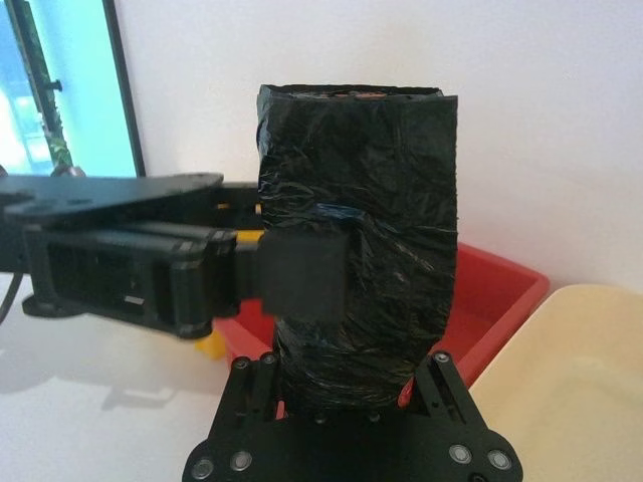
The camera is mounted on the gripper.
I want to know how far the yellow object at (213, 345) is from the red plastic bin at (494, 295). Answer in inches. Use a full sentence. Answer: Measured point to point, the yellow object at (213, 345) and the red plastic bin at (494, 295) are 10 in apart.
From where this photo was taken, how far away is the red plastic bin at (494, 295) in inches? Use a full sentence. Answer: The red plastic bin at (494, 295) appears at a camera distance of 15 in.
